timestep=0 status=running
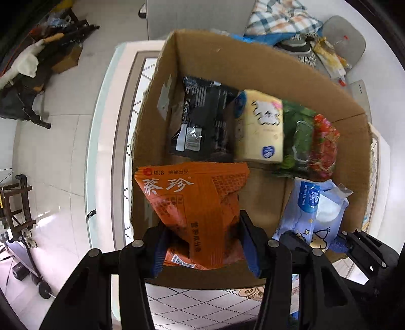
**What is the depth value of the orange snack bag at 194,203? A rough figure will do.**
approximately 85 millimetres

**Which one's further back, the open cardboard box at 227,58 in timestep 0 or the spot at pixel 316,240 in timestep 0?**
the open cardboard box at 227,58 in timestep 0

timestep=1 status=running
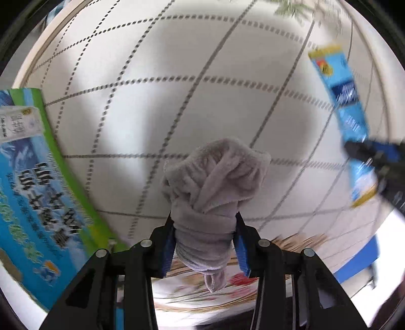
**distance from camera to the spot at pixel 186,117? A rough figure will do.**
approximately 71 millimetres

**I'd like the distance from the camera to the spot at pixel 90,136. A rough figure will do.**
approximately 69 millimetres

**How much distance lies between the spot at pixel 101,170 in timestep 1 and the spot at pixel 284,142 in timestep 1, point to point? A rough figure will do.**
approximately 106 millimetres

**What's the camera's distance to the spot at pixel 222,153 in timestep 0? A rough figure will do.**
approximately 201 millimetres

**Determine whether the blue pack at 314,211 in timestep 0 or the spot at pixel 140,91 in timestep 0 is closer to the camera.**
the blue pack at 314,211 in timestep 0

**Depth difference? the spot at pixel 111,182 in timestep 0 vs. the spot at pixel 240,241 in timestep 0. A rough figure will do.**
approximately 115 millimetres

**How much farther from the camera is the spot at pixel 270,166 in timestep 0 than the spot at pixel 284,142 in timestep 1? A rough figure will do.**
137 millimetres

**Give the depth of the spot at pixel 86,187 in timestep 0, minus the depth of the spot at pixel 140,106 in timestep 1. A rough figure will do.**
143 millimetres

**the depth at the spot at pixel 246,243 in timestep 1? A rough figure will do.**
approximately 79 millimetres

